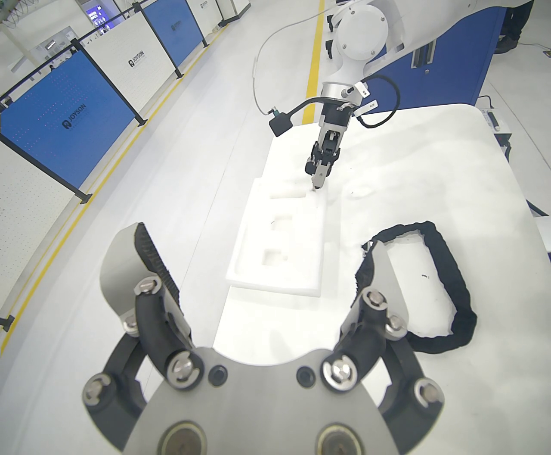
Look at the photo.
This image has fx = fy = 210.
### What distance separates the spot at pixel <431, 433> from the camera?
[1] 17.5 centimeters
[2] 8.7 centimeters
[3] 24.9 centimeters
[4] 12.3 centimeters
3

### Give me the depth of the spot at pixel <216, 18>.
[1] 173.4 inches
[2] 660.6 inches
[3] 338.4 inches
1

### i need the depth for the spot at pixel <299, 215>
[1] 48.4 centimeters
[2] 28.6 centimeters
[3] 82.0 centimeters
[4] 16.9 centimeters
1

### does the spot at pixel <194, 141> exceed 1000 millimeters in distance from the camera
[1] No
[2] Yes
2

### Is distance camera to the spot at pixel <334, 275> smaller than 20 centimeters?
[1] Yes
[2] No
2

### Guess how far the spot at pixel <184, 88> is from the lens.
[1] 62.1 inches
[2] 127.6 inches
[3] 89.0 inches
2

